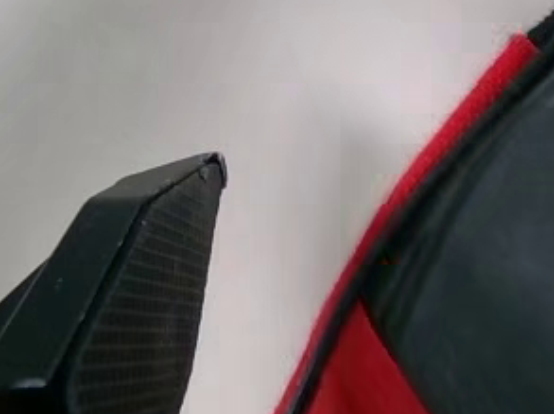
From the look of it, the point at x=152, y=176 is 3.6 inches from the camera.
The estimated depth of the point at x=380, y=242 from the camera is 4.4 inches.
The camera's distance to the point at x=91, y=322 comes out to 2.6 inches.
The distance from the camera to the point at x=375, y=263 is 4.6 inches.
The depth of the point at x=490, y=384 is 4.1 inches.
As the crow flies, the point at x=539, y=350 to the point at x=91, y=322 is 2.5 inches.
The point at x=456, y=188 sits 4.3 inches from the camera.
